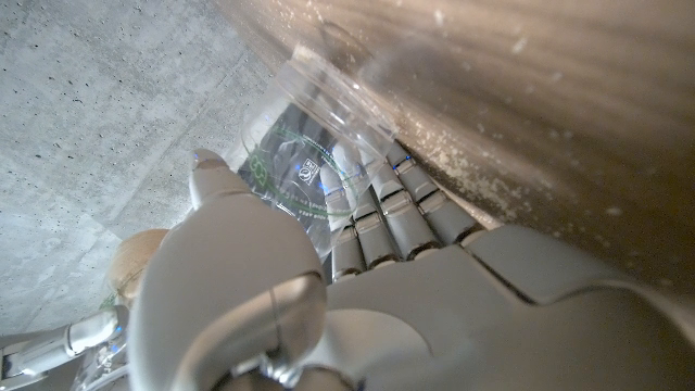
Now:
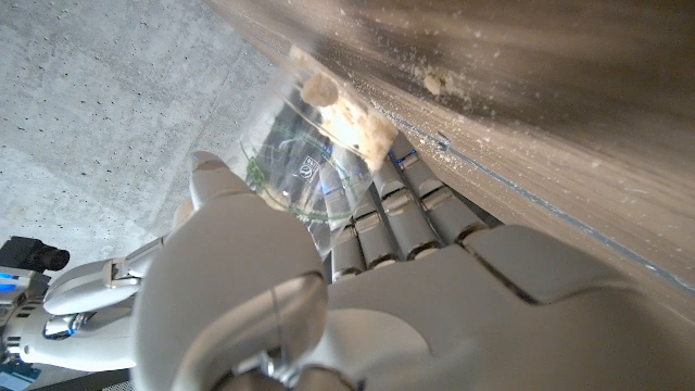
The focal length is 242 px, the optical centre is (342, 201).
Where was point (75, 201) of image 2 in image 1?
[22, 184]
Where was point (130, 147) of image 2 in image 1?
[101, 135]
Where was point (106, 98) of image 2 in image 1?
[81, 79]
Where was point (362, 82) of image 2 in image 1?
hidden
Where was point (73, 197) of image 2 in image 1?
[20, 179]
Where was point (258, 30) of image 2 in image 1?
[258, 43]
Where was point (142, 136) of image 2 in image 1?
[117, 125]
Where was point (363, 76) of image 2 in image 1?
hidden
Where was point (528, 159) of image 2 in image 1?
hidden
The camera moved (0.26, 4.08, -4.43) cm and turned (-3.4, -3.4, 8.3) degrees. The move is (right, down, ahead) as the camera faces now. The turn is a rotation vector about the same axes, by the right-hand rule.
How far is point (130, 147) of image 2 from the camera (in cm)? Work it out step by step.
Match in image 1: (101, 135)
Lens distortion: small
Without the rotation = (101, 135) rotated by (3.4, 3.4, -8.3) degrees = (118, 157)
Disparity in x = 118 - 130 = -12 px
Pixels from centre = 118 - 342 = -224 px
Depth = (focal length * move right - pixels from centre * move ahead) / disparity = (242 * 0.26 - (-224) * (-4.43)) / (-12) = (62.92 - 992.32) / (-12) = -929.4 / (-12) = 77.5 cm
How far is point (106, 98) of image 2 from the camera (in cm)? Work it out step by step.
Match in image 1: (81, 79)
Lens distortion: small, but non-square pixels can throw off triangulation
Estimated depth ~ 67.0 cm
